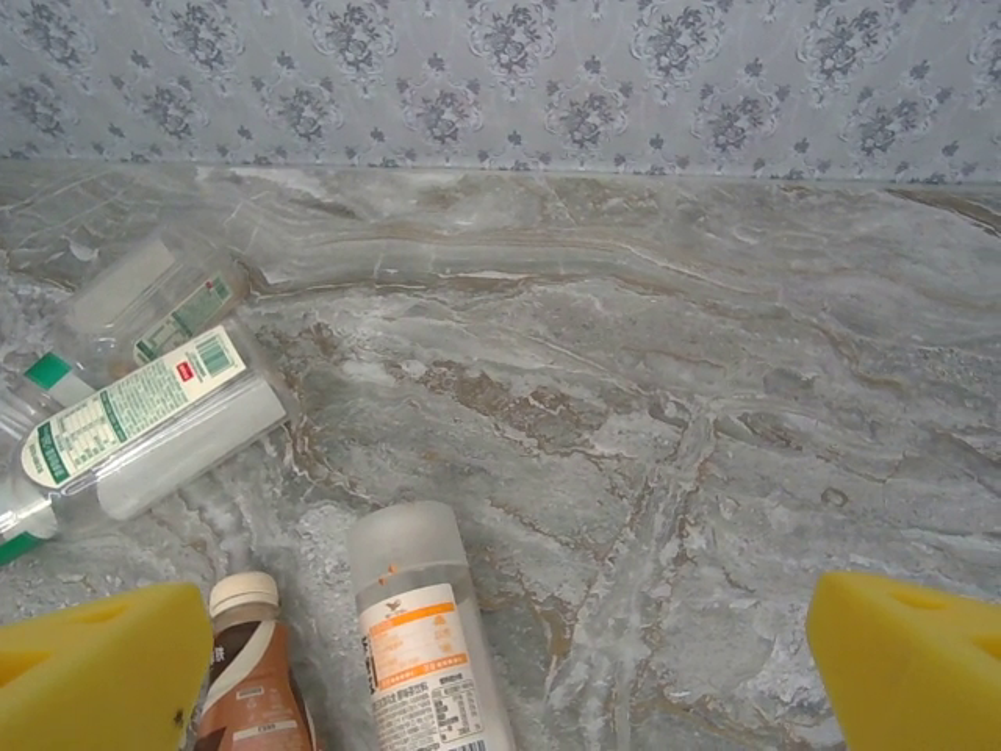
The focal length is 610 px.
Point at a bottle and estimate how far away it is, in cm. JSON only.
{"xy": [432, 684], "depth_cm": 25.4}
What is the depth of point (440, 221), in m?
0.476
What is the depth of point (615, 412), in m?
0.384
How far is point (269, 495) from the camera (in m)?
0.362
